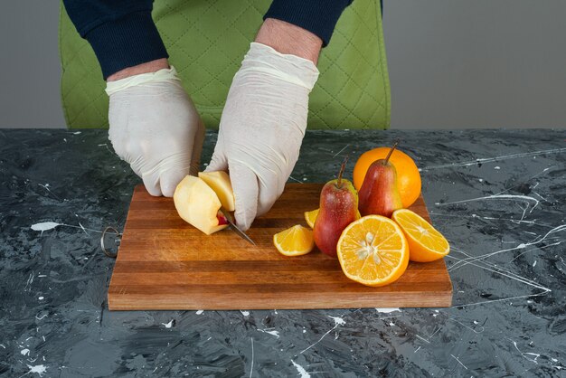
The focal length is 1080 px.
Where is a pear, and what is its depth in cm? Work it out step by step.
Location: (334, 212)
Endpoints: (324, 252), (346, 158)
Apparent size = √((346 − 324)² + (252 − 158)²) = 97 px
True size ≈ 9.9 cm
Depth = focal length × true size / apparent size = 1080 × 9.9 / 97 = 110.2 cm
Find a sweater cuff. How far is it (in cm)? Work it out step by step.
Location: (127, 42)
Endpoints: (92, 49), (159, 35)
Apparent size = √((159 − 92)² + (49 − 35)²) = 68 px
True size ≈ 7.9 cm
Depth = focal length × true size / apparent size = 1080 × 7.9 / 68 = 125.5 cm
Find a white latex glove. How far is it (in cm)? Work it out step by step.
Location: (262, 127)
Endpoints: (240, 227), (278, 53)
Apparent size = √((278 − 240)² + (227 − 53)²) = 178 px
True size ≈ 19.7 cm
Depth = focal length × true size / apparent size = 1080 × 19.7 / 178 = 119.5 cm
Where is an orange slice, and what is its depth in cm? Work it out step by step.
Location: (373, 250)
Endpoints: (343, 231), (404, 271)
Apparent size = √((404 − 343)² + (271 − 231)²) = 73 px
True size ≈ 7.4 cm
Depth = focal length × true size / apparent size = 1080 × 7.4 / 73 = 109.5 cm
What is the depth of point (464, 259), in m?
1.162
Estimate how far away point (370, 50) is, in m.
1.562
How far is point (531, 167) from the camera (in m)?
1.368
